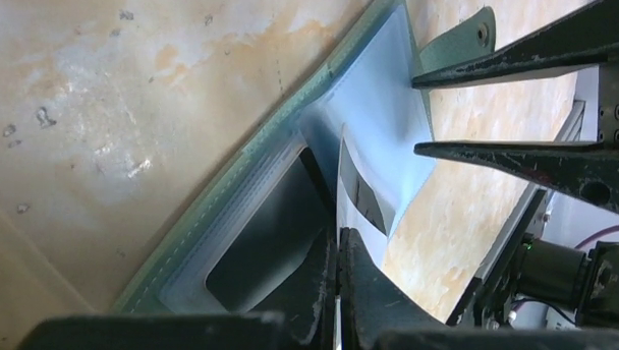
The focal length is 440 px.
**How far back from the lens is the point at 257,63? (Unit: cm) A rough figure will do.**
13 cm.

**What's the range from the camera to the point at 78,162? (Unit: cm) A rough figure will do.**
10 cm.

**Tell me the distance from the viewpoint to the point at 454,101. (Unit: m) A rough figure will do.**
0.25 m.

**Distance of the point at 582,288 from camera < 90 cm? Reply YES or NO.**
YES.

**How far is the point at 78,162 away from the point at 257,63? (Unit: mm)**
57 mm.

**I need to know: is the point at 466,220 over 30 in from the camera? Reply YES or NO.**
NO.

